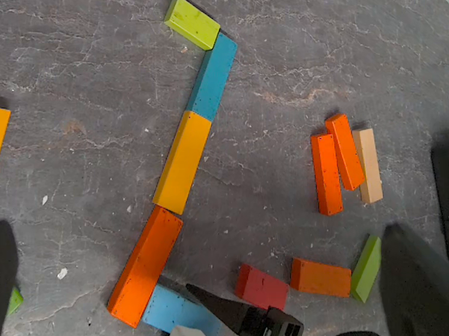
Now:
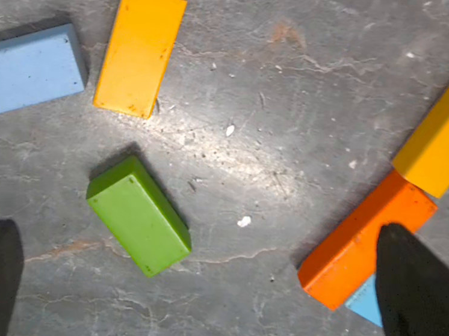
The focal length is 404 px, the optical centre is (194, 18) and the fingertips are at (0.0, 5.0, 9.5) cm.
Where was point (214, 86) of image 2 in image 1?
[31, 169]
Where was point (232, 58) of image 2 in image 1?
[41, 148]
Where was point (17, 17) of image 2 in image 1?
out of view
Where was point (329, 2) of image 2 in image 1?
[95, 105]
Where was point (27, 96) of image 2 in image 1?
out of view
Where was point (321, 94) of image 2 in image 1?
[100, 162]
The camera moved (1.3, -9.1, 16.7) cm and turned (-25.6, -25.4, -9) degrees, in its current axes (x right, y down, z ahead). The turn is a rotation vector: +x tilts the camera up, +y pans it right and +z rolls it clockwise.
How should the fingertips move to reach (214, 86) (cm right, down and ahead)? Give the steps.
In image 1: (31, 169)
Lens distortion: small, but non-square pixels can throw off triangulation
Depth ≈ 21.3 cm
Right of the camera ≈ 1.1 cm
Down from the camera ≈ 3.4 cm
From the fingertips = (right, down, depth) - fingertips = (1.1, 3.4, 21.3) - (0.0, 5.0, 9.5) = (1.1, -1.6, 11.8) cm
Between the fingers? no
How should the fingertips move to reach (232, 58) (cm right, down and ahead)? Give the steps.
In image 1: (41, 148)
Lens distortion: small, but non-square pixels can throw off triangulation
Depth ≈ 21.0 cm
Right of the camera = (x - centre x) · depth / focal length = (232 - 194) · 21.0 / 404 = 2.0 cm
Down from the camera = (y - centre y) · depth / focal length = (58 - 18) · 21.0 / 404 = 2.1 cm
From the fingertips = (right, down, depth) - fingertips = (2.0, 2.1, 21.0) - (0.0, 5.0, 9.5) = (2.0, -2.9, 11.5) cm
Between the fingers? no
